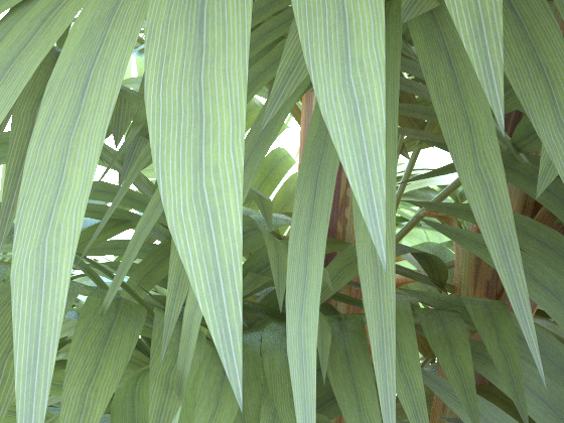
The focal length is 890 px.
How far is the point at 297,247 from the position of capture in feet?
0.67

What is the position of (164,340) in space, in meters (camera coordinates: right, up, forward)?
(-0.03, -0.03, 0.22)

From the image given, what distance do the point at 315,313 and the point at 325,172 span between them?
3cm

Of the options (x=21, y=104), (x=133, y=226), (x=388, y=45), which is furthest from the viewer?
(x=133, y=226)

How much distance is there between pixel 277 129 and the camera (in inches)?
8.5

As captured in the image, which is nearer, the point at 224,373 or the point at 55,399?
the point at 224,373

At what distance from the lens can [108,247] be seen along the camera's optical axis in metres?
0.36

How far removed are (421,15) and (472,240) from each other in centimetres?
13

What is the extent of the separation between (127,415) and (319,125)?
0.11m

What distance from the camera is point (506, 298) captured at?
15.2 inches

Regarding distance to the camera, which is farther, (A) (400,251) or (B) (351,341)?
(A) (400,251)

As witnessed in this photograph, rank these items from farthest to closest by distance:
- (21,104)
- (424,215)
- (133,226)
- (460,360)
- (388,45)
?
1. (424,215)
2. (133,226)
3. (460,360)
4. (388,45)
5. (21,104)

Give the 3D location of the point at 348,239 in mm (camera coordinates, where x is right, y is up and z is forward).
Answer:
(28, -12, 384)

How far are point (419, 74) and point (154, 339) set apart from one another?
0.56 feet

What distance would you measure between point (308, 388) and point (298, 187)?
0.15 feet

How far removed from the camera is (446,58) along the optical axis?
200mm

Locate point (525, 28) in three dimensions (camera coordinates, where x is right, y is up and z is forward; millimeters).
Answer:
(52, 40, 198)

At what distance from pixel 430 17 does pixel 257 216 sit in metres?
0.16

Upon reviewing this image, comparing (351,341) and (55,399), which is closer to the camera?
(351,341)

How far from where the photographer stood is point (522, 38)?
0.20 m

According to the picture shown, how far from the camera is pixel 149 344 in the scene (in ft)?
1.24

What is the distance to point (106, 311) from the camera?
0.77ft

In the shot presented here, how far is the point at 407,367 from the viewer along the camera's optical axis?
0.91 feet
